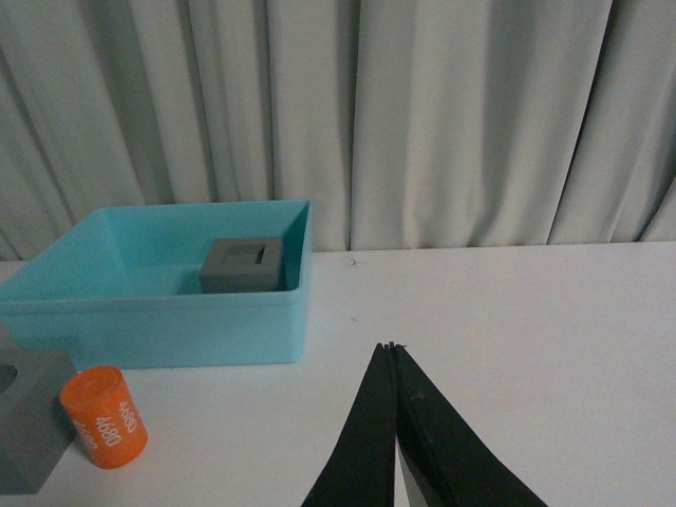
How long is the cylinder at its longest point?

0.092 m

What distance is the cylinder from the camera at?

0.333 m

